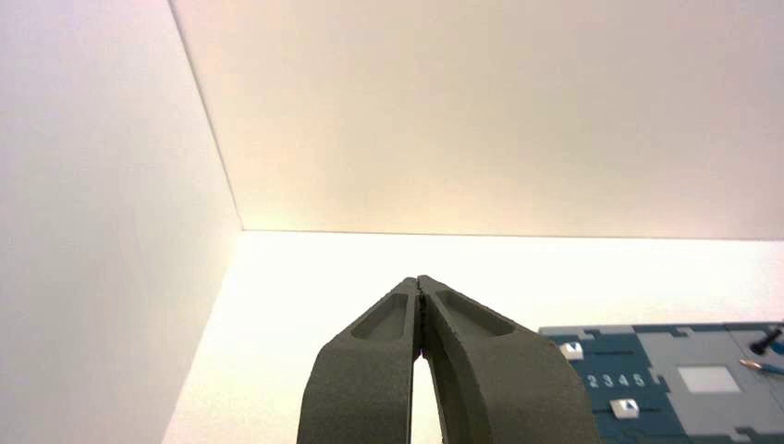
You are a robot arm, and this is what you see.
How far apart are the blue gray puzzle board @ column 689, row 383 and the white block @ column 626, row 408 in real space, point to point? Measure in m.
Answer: About 0.082 m, straight-line.
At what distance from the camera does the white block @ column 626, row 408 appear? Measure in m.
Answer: The depth is 0.351 m.
